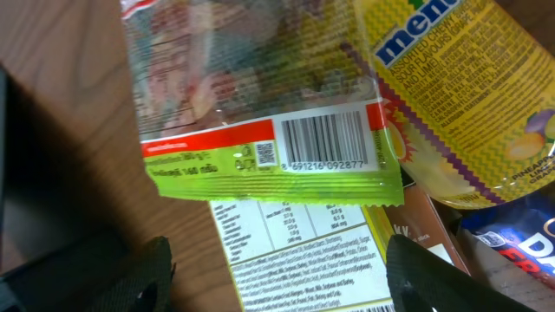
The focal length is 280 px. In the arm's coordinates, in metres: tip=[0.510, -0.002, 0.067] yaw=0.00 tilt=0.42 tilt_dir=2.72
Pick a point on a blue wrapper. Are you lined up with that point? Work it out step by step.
Blue wrapper: pixel (513, 225)
Where the gripper would land: (301, 218)
Error right in the picture ≈ 0.084 m
Error up in the picture ≈ 0.000 m
Picture right, in the arm's axes = (cos(yaw), sin(yaw)) = (cos(0.00), sin(0.00)) = (1.000, 0.000)
Picture up, in the arm's axes = (-sin(yaw), cos(yaw)) = (0.000, 1.000)
Move = error right × picture right + error up × picture up = 0.084 × (1.000, 0.000) + 0.000 × (0.000, 1.000) = (0.084, 0.000) m
Target = tip + move = (0.510, -0.002) + (0.084, 0.000) = (0.594, -0.002) m
Length of the move = √(0.084² + 0.000²) = 0.084 m
Lined up (within 0.02 m)? 0.084 ≥ 0.02, so no
